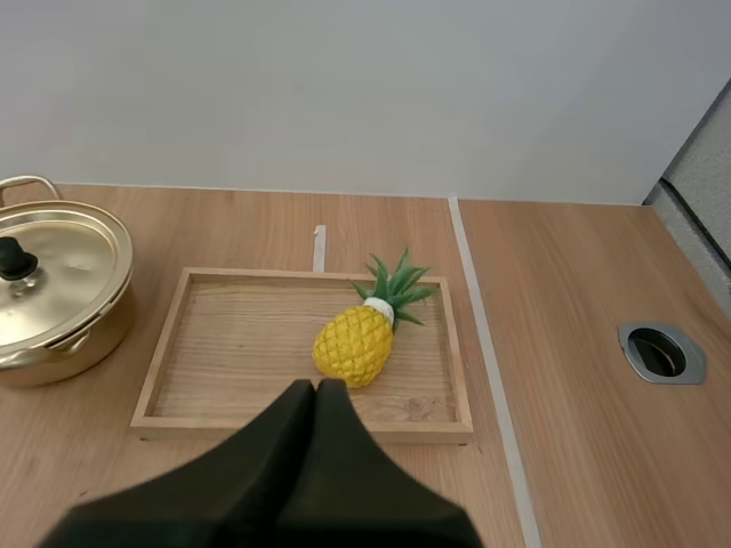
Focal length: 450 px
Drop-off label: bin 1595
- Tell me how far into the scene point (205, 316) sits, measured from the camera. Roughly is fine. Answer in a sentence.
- By my estimate, point (205, 316) is 41 cm from the camera.
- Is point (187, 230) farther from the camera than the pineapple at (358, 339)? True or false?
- true
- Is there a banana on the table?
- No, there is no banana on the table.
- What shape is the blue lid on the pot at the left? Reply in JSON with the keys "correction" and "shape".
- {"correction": "The lid is gold-colored, not blue.", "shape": "round"}
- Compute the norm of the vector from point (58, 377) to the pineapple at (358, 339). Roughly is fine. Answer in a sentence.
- The Euclidean distance from point (58, 377) to the pineapple at (358, 339) measures 25 cm.
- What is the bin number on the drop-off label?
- The drop-off label gives bin number 1595.
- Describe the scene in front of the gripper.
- A wooden tray with a yellow toy-like pineapple in it sits on a wood-grain tabletop. A gold-colored pot with a lid is at the left, and a round hole with a grey surround is set into the surface at the right. A pale wall or panel stands behind, and the dark gripper reaches in from the bottom.
